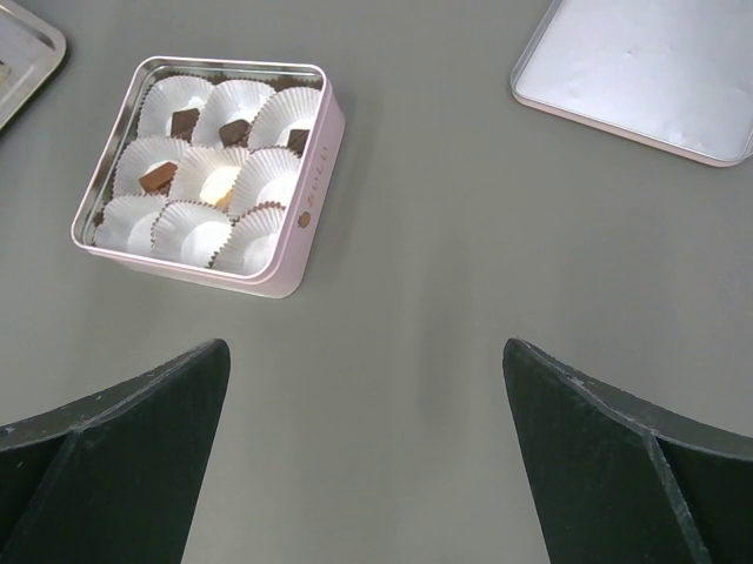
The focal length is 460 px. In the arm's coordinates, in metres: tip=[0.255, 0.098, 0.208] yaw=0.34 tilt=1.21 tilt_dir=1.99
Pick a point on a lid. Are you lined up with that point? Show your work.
Lid: at (654, 73)
Where the gripper would land if lowered vertically: (425, 400)
Offset right in the picture ≈ 0.191 m
Offset up in the picture ≈ 0.245 m
Picture right, in the arm's axes = (cos(yaw), sin(yaw)) = (cos(0.34), sin(0.34)) = (0.943, 0.333)
Picture up, in the arm's axes = (-sin(yaw), cos(yaw)) = (-0.333, 0.943)
Move = offset right × picture right + offset up × picture up = 0.191 × (0.943, 0.333) + 0.245 × (-0.333, 0.943) = (0.099, 0.295) m
New position = tip + move = (0.255, 0.098) + (0.099, 0.295) = (0.354, 0.393) m
Length of the move = √(0.099² + 0.295²) = 0.311 m
Lined up (within 0.02 m)? 0.311 ≥ 0.02, so no
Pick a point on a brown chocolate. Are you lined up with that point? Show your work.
Brown chocolate: at (155, 182)
Where the gripper would land if lowered vertically: (425, 400)
Offset right in the picture ≈ -0.218 m
Offset up in the picture ≈ 0.180 m
Picture right, in the arm's axes = (cos(yaw), sin(yaw)) = (cos(0.34), sin(0.34)) = (0.943, 0.333)
Picture up, in the arm's axes = (-sin(yaw), cos(yaw)) = (-0.333, 0.943)
Move = offset right × picture right + offset up × picture up = -0.218 × (0.943, 0.333) + 0.180 × (-0.333, 0.943) = (-0.266, 0.097) m
New position = tip + move = (0.255, 0.098) + (-0.266, 0.097) = (-0.011, 0.195) m
Length of the move = √((-0.266)² + 0.097²) = 0.283 m
Lined up (within 0.02 m)? 0.283 ≥ 0.02, so no
